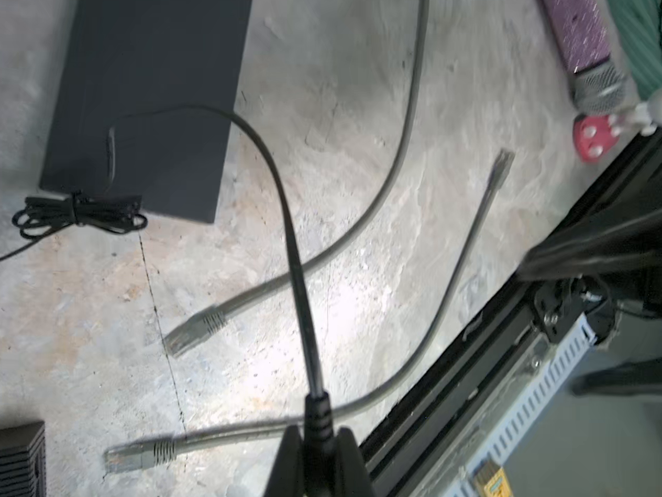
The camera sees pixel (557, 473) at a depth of 0.440 metres.
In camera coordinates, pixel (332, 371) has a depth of 0.310 metres.
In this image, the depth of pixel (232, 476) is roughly 0.272 metres.
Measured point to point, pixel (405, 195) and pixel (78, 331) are 0.283 metres apart.
